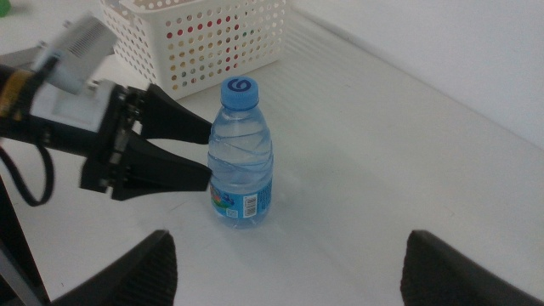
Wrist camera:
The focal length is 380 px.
(1) How far from the camera would you say the bottle at (240, 153) is? Measure in cm.
Solution: 33.1
(2) How wide is the bottle at (240, 153) where the fingers would close on it? Measure in cm.
Solution: 5.8
